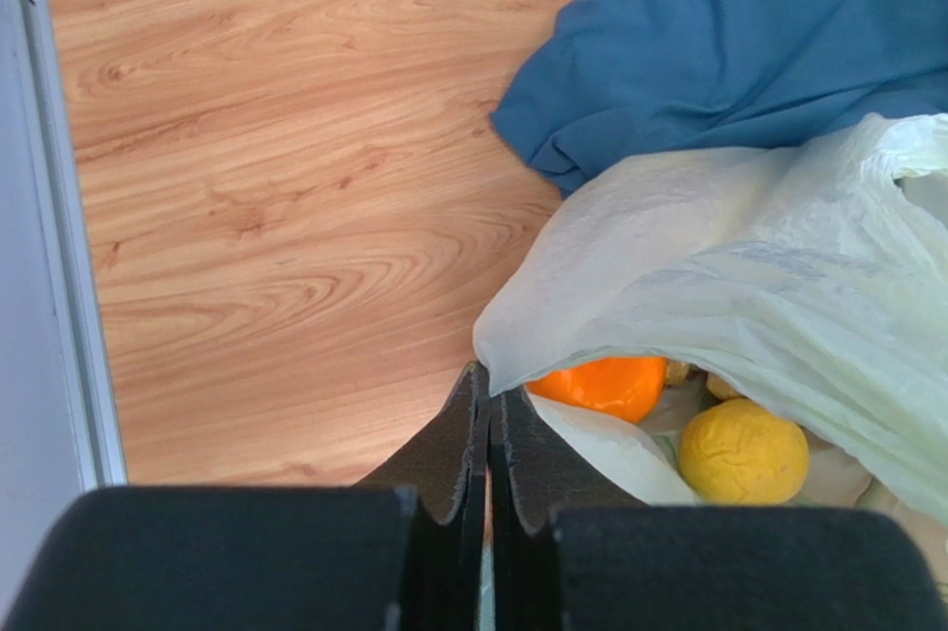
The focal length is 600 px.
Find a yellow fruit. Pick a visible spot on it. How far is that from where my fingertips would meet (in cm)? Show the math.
Where the fingertips would meet: at (490, 376), depth ≈ 14.9 cm
Yellow fruit: at (742, 446), depth ≈ 31.2 cm
Ahead = object depth - fingertip depth = 31.2 - 14.9 = 16.3 cm
Right of the fingertips ≈ 13.0 cm
Down from the fingertips ≈ 5.7 cm
Total distance = √(ahead² + right² + down²) = √(16.3² + 13.0² + 5.7²) = 21.6 cm
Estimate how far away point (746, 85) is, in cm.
38.2
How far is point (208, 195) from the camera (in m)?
0.405
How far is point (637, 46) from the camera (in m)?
0.368
